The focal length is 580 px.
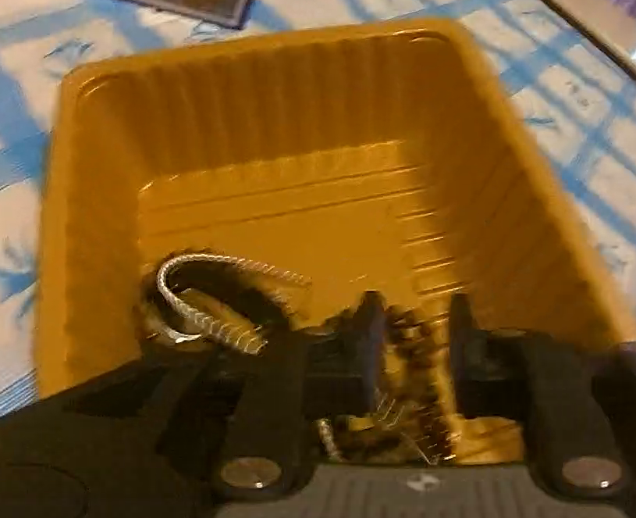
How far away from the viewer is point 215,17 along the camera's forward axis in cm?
40.6

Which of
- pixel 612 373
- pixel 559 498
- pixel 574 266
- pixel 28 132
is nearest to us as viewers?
pixel 559 498

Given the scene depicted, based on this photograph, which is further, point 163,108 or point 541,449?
point 163,108

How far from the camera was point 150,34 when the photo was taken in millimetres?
374

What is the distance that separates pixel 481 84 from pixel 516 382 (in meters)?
0.208

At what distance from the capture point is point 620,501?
55mm

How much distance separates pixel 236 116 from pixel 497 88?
0.442 ft

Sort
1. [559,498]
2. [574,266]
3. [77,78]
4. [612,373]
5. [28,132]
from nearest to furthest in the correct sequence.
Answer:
[559,498]
[612,373]
[574,266]
[77,78]
[28,132]

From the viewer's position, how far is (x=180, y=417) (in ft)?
0.260

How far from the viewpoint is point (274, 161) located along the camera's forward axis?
0.321m

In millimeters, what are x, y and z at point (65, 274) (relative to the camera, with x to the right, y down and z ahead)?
(-96, 9, 207)

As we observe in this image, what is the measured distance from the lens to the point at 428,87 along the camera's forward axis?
305 mm

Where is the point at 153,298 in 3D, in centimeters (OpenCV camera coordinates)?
(-7.5, 1.9, 25.9)

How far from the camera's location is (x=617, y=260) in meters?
0.420

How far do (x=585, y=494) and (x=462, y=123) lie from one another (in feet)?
0.817

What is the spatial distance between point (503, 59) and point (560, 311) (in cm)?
42.3

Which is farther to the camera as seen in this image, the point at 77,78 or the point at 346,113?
the point at 346,113

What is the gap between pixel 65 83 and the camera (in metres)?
0.261

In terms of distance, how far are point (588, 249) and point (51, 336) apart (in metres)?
0.204

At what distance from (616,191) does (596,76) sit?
9.50 inches

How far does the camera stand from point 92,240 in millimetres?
238

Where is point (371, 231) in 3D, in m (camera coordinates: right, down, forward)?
(0.028, -0.014, 0.304)

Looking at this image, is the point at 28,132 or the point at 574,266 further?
the point at 28,132
